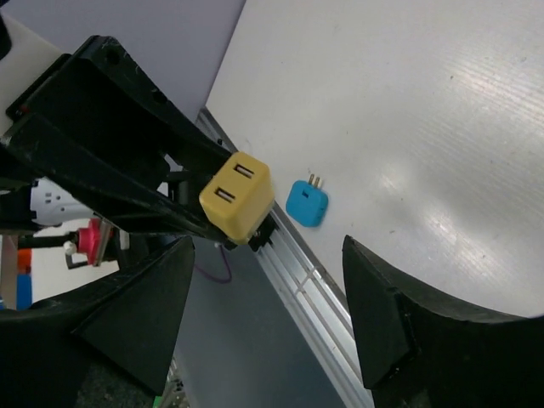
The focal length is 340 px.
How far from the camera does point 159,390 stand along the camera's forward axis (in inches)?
4.24

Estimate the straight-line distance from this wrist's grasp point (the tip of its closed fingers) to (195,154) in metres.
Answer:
0.096

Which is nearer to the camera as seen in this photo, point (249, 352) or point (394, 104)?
point (394, 104)

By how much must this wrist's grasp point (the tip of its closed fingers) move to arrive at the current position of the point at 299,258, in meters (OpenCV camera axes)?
(0.037, 0.067, 0.358)

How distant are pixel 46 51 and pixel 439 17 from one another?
377 millimetres

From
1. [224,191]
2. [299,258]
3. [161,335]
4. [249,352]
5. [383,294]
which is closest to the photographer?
[383,294]

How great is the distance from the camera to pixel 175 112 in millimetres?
206

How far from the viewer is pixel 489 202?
316mm

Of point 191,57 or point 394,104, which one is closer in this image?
point 394,104

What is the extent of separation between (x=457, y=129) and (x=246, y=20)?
0.503m

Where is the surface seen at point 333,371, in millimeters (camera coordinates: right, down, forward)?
(73, 225, 443)

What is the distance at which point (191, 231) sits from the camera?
0.206 m

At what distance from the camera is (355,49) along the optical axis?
453 millimetres

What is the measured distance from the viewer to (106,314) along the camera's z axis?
0.075m

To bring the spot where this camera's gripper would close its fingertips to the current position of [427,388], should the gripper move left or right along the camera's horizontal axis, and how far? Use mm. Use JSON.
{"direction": "right", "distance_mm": 35}

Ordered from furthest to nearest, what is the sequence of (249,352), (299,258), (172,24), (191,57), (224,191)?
(191,57) → (172,24) → (249,352) → (299,258) → (224,191)

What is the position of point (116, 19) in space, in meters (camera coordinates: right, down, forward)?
(-0.296, -0.332, 0.601)

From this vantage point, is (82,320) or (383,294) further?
(383,294)

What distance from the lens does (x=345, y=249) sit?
0.140 m

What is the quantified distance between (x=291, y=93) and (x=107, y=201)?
411 millimetres

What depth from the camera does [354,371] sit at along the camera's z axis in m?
0.417

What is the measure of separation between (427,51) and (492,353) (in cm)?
40.2

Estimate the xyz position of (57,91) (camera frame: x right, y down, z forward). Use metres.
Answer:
(-0.119, -0.059, 0.177)

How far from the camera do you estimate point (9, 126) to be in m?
0.173

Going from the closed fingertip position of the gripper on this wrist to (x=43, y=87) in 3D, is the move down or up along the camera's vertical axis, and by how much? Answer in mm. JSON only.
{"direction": "up", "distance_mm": 78}

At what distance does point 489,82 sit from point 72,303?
0.381m

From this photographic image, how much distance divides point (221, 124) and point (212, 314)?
1.328 ft
